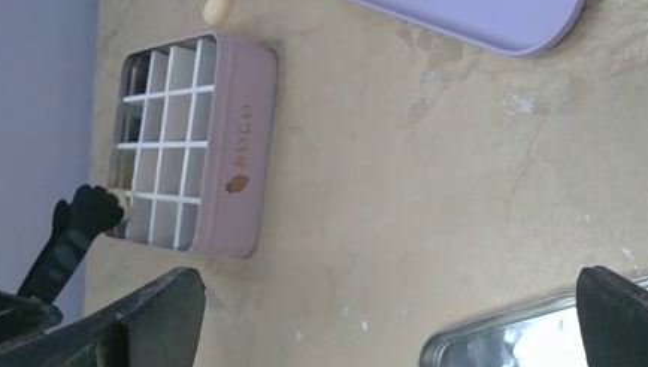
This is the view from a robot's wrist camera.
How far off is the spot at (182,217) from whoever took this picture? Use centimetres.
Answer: 54.6 centimetres
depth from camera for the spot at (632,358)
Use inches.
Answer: 4.3 inches
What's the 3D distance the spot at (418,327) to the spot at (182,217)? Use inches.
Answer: 9.1 inches
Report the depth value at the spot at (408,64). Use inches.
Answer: 17.5 inches
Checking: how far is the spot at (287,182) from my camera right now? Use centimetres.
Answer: 53.1 centimetres
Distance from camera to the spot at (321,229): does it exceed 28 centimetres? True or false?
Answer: true
